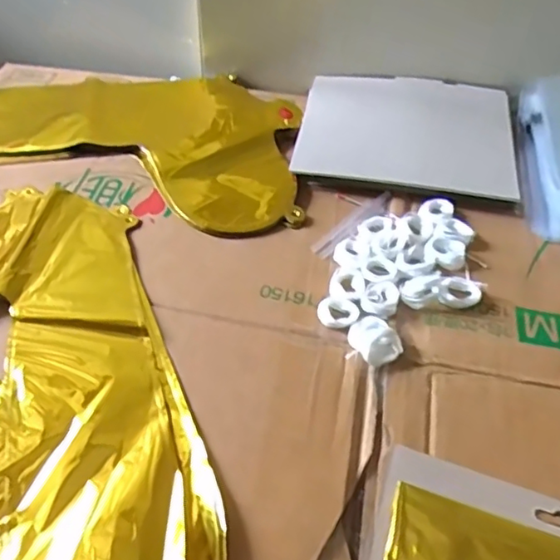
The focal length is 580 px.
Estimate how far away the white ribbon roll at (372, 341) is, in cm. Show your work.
Edge pixels: (357, 320), (394, 359)
Physical size ≈ 3.8 cm
Size in pixels = √((394 − 357)² + (359 − 320)²) = 54 px
Distance = focal length × physical size / size in pixels = 580 × 3.8 / 54 = 40.8 cm
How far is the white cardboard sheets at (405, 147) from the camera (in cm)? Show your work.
Edge pixels: (301, 124), (515, 153)
Physical size ≈ 20.5 cm
Size in pixels = √((515 − 301)² + (153 − 124)²) = 216 px
Distance = focal length × physical size / size in pixels = 580 × 20.5 / 216 = 55.0 cm
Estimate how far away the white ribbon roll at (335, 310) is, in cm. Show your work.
Edge pixels: (316, 312), (360, 312)
Physical size ≈ 3.2 cm
Size in pixels = 360 − 316 = 44 px
Distance = focal length × physical size / size in pixels = 580 × 3.2 / 44 = 42.2 cm
